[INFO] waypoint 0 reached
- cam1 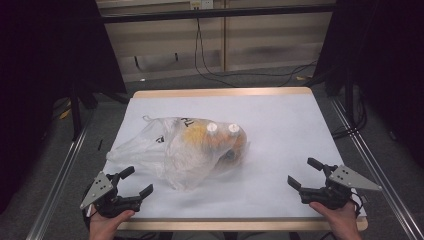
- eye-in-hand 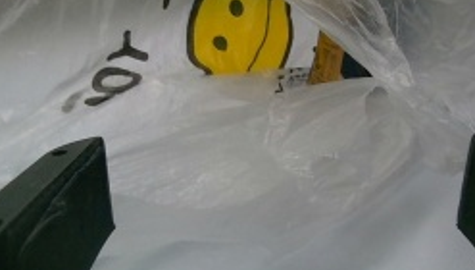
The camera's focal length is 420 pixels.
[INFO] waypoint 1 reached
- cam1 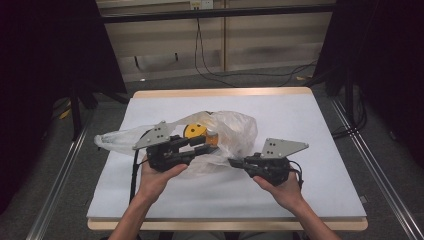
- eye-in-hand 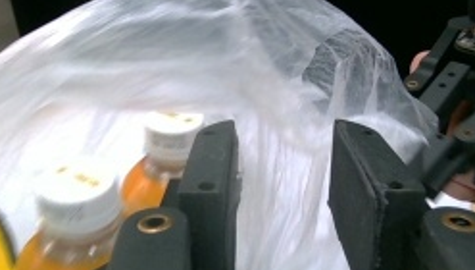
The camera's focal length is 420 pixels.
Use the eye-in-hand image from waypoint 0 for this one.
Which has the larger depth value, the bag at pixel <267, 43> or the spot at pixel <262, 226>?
The bag at pixel <267, 43>
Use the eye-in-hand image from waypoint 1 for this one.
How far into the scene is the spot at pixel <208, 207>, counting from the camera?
7.5 centimeters
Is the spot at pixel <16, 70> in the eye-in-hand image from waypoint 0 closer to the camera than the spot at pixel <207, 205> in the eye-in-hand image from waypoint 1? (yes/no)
No
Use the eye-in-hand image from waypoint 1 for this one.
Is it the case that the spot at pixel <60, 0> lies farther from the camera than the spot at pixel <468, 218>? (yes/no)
Yes
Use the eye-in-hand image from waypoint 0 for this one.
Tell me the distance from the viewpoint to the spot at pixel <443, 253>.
21.4 centimeters
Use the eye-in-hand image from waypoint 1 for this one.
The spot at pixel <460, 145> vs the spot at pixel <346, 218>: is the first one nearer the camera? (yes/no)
No
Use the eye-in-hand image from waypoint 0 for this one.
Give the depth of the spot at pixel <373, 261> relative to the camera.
20.9 centimeters
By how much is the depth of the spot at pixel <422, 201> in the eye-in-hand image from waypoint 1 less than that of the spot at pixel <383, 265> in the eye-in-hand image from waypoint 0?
13.3 centimeters
